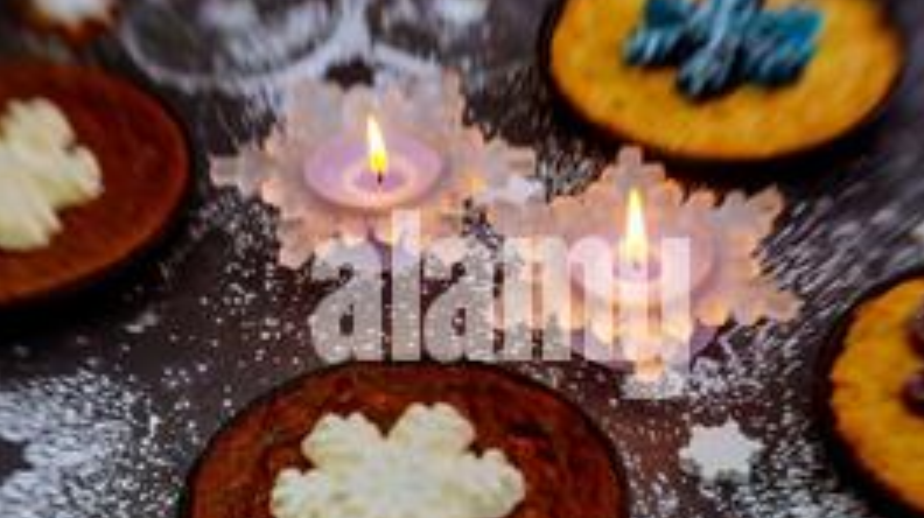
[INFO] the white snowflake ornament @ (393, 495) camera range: 58.0 centimetres.
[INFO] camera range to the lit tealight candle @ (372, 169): 66.5 centimetres.
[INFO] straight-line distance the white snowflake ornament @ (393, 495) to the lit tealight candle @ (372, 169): 12.3 centimetres.
